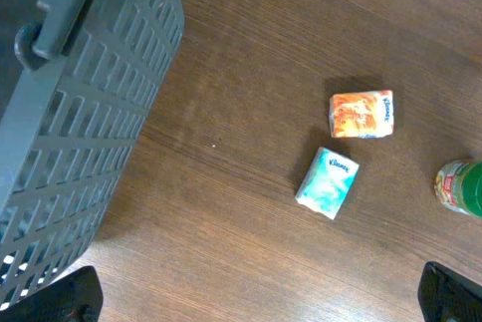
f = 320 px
How should I move, left or right, to get my gripper in line with the grey basket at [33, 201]? Answer: left
Give me the range from the camera to the crinkled packet at [329, 178]. No need to be exact. Answer: ~39 centimetres
Is the target, the crinkled packet at [329, 178], left or right of where the fingers are? Answer: right
